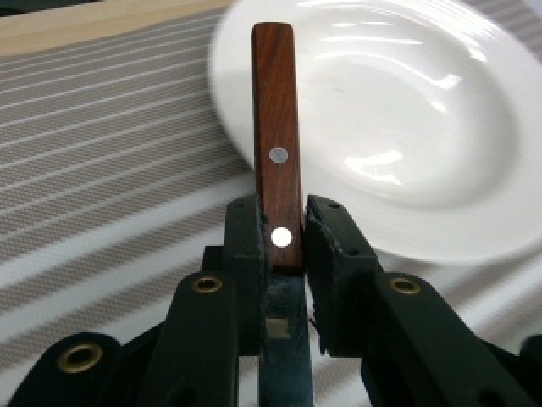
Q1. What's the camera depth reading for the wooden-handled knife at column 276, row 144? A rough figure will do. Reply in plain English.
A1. The camera sees the wooden-handled knife at column 276, row 144 at a depth of 11 centimetres.

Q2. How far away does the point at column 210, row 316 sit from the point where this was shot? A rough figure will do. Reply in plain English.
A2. The picture puts the point at column 210, row 316 at a depth of 6 centimetres.

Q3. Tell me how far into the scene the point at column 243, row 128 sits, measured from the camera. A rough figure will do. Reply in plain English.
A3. In this image, the depth of the point at column 243, row 128 is roughly 17 centimetres.

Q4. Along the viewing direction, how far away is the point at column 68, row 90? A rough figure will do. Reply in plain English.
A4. By my estimate, the point at column 68, row 90 is 20 centimetres from the camera.

